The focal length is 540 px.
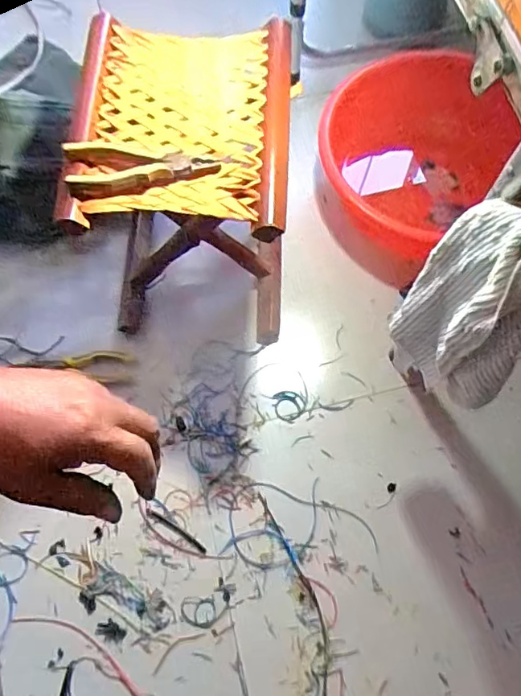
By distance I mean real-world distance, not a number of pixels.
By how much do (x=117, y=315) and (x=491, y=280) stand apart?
2.015ft

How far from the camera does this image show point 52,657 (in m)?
0.686

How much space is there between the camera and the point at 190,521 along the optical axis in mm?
751

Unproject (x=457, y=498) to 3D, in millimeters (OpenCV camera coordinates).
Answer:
(276, 212, 760)

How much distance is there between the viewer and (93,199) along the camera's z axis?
0.605 meters

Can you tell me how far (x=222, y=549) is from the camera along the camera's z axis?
73.8 cm

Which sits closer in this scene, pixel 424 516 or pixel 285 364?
pixel 424 516

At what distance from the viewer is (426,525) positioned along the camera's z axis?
2.445 ft

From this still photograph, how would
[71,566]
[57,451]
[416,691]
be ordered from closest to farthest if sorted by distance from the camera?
[57,451] → [416,691] → [71,566]

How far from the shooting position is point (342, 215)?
101.2 cm

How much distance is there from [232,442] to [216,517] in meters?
0.108

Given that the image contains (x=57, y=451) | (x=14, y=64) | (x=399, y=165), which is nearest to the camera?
(x=57, y=451)

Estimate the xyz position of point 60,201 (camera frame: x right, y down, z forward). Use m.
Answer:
(-0.230, -0.168, 0.624)

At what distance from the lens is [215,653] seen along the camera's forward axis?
69.0cm

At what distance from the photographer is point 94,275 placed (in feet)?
2.991

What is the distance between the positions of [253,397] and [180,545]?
0.772 feet

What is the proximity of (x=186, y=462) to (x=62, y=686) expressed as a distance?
31.8cm

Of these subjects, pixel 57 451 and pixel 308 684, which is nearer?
pixel 57 451

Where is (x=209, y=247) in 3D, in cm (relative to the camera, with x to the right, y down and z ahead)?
(-8.0, -15.8, 85.3)

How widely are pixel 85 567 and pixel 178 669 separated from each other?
180 millimetres

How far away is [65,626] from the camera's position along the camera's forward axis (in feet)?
2.316

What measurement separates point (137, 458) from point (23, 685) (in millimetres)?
527

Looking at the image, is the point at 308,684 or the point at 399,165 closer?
the point at 308,684
